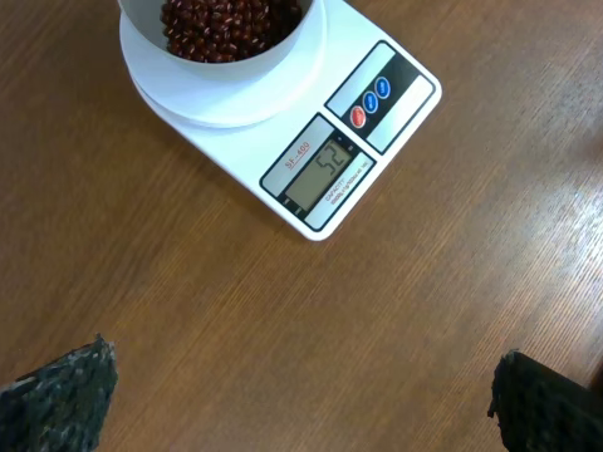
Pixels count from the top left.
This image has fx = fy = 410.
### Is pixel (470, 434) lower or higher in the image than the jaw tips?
In the image, pixel (470, 434) appears lower than the jaw tips.

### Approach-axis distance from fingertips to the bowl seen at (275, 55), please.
19 cm forward.

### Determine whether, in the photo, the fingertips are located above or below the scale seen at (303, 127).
In the photo, the fingertips are below the scale seen at (303, 127).

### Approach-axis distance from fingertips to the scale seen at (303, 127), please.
22 cm forward.

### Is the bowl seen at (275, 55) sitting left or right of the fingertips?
That's left.

